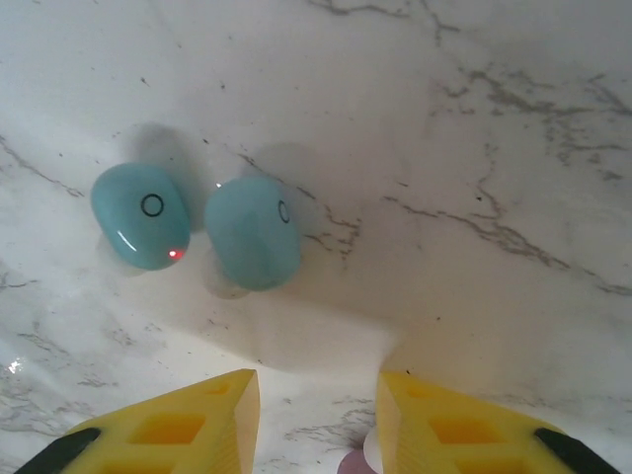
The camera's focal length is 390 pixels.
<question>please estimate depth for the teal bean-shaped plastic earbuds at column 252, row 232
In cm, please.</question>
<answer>roughly 6.4 cm</answer>
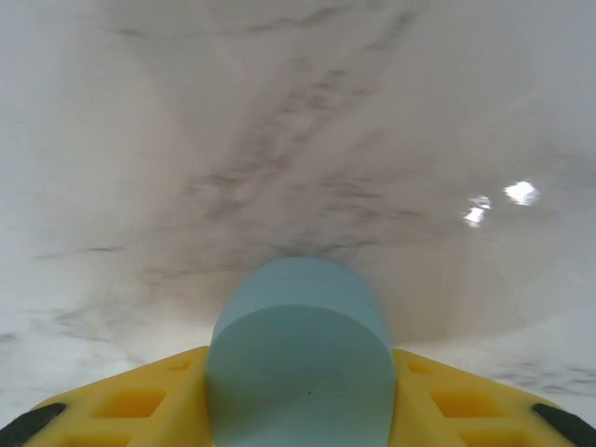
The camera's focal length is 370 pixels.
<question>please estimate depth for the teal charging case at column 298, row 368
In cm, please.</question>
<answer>roughly 7.5 cm</answer>
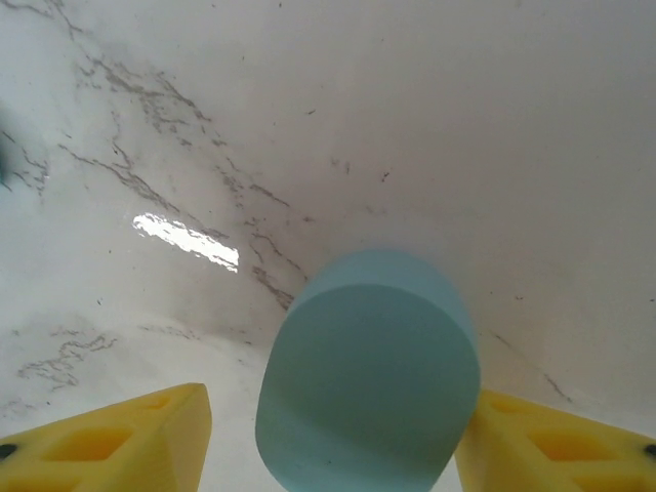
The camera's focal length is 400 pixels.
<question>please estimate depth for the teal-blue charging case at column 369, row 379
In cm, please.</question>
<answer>roughly 7.7 cm</answer>
